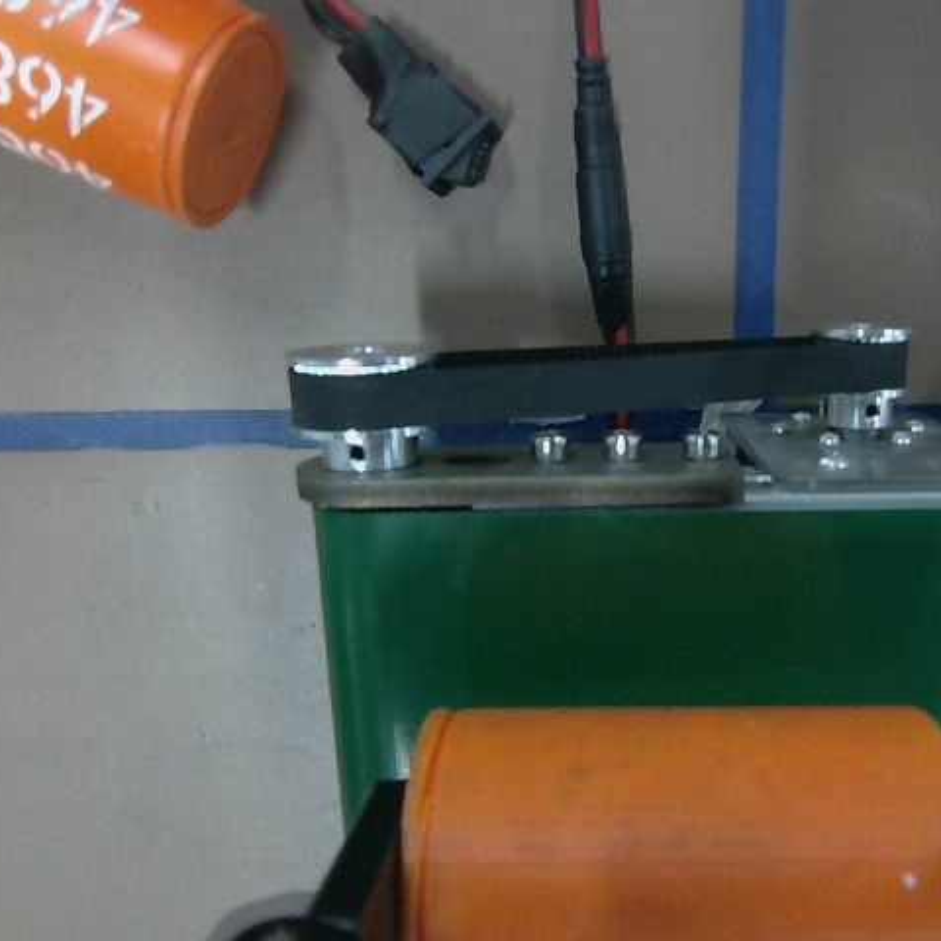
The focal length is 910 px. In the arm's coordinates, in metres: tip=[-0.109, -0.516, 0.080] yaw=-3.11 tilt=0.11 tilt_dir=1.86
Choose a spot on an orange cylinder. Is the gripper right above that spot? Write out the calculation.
Orange cylinder: pixel (687, 814)
Spot straight below the gripper: (641, 615)
Error right in the image ≈ -0.001 m
Error up in the image ≈ 0.019 m, ignoring height (the point only appears below the landing spot because of the viewpoint)
Image right, in the arm's axes = (cos(yaw), sin(yaw)) = (cos(-3.11), sin(-3.11)) = (-1.000, -0.032)
Image up, in the arm's axes = (-sin(yaw), cos(yaw)) = (0.032, -1.000)
Move = error right × image right + error up × image up = -0.001 × (-1.000, -0.032) + 0.019 × (0.032, -1.000) = (0.002, -0.019) m
Goal = tip + move = (-0.109, -0.516) + (0.002, -0.019) = (-0.107, -0.535) m
Distance to move = √(0.002² + (-0.019)²) = 0.019 m
Lined up (within 0.02 m)? 0.019 < 0.02, so yes
